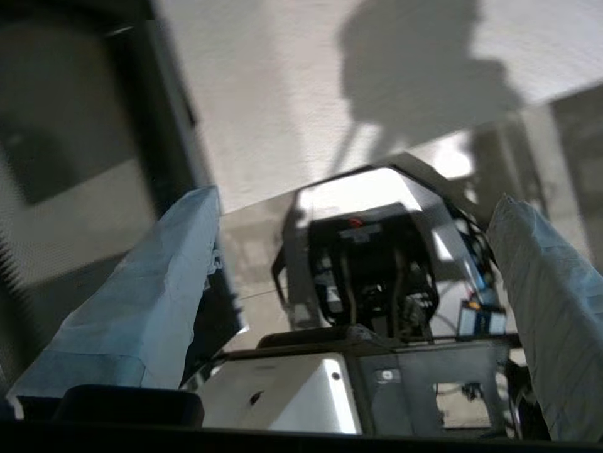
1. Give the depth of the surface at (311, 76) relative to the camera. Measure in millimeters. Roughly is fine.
382 mm
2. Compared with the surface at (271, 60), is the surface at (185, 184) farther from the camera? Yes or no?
Yes
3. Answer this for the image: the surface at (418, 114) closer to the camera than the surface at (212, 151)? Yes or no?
Yes
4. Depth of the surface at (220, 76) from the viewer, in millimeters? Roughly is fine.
414 mm
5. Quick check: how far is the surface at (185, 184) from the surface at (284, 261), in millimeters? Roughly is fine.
769 mm
